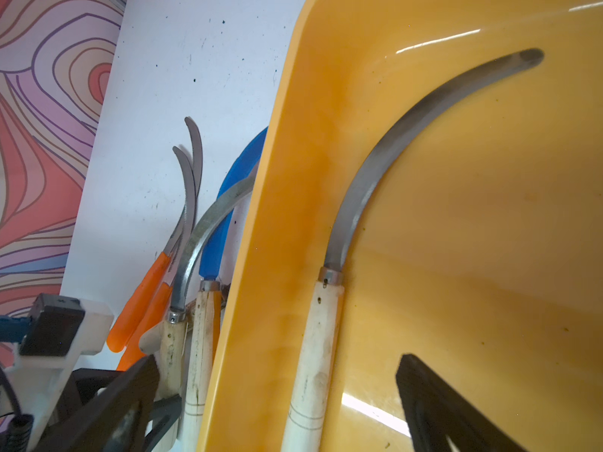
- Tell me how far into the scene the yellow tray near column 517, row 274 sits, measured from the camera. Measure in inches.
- approx. 5.4 in
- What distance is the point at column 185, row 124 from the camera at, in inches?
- approx. 12.8 in
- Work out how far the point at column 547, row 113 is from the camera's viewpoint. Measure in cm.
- approx. 14.1 cm
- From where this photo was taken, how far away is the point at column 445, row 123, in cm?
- approx. 16.3 cm
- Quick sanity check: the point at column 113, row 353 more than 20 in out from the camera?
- no
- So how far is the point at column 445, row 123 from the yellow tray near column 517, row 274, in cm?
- approx. 8.8 cm
